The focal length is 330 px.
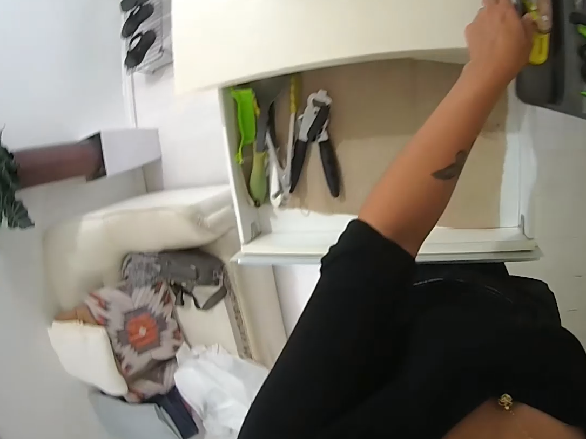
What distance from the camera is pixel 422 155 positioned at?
28.2 cm

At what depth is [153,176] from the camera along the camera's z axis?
1692 millimetres

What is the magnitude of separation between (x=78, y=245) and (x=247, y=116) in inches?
37.89

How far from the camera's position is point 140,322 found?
117.6cm

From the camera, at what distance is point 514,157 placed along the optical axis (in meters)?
0.480

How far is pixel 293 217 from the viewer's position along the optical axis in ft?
2.275

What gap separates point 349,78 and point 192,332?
1217 millimetres

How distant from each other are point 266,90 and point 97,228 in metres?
0.934

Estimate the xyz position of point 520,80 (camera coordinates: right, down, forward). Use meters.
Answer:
(0.268, -0.173, 0.305)

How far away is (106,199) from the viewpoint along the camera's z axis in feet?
4.877

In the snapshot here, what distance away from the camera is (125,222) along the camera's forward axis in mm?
1088

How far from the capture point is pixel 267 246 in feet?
2.219

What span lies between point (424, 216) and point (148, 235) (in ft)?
3.265

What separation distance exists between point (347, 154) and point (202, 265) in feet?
2.283

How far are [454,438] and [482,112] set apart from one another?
0.937 feet

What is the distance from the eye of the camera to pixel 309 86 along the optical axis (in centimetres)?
57.3

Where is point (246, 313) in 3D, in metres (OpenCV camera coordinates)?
(-0.181, 0.355, 1.222)

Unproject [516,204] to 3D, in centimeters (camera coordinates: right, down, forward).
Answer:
(40.1, -2.9, 50.1)
